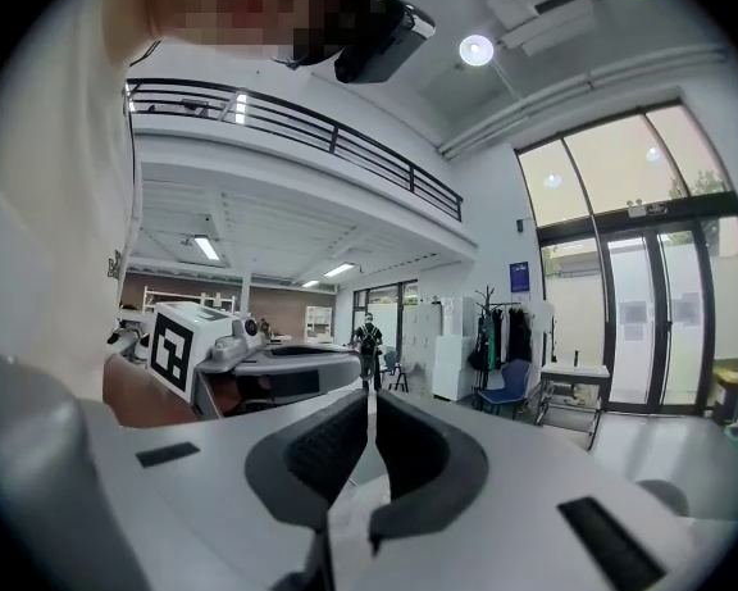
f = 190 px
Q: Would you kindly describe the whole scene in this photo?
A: This is a wide-angle view of a bright, high-ceilinged indoor space with a railed upper level and tall glass doors on the right. A gripper with dark jaws fills the foreground, and a person stands in the background near some pale cabinets. Part of another person in a light top is close to the camera on the left.
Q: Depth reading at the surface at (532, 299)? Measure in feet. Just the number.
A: 7.4
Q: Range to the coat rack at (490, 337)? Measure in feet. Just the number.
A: 7.5
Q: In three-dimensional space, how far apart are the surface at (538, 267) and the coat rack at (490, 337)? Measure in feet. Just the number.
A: 4.3
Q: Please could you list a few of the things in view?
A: Gripper, people, chair, clothes, cabinets, railing, glass doors, lights
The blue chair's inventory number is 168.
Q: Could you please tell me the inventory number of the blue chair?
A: The blue chair's inventory number is 168.
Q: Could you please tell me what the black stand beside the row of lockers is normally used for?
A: Hanging coats and other clothes
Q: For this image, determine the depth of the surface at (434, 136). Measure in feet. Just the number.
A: 10.1
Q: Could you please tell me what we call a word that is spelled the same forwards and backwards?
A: A palindrome
